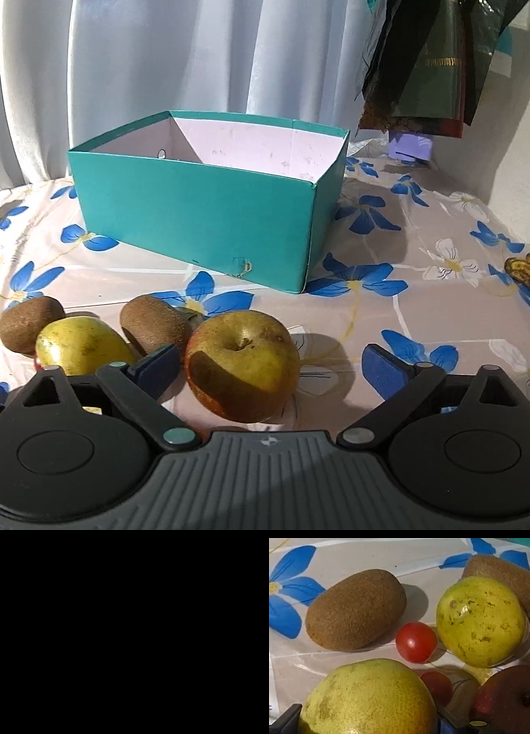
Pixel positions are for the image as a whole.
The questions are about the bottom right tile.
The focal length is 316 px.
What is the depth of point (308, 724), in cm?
11.8
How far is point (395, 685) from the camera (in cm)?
11.6
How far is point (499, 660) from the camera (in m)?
0.184
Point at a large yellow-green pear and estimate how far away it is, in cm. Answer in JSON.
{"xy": [367, 726], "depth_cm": 10.8}
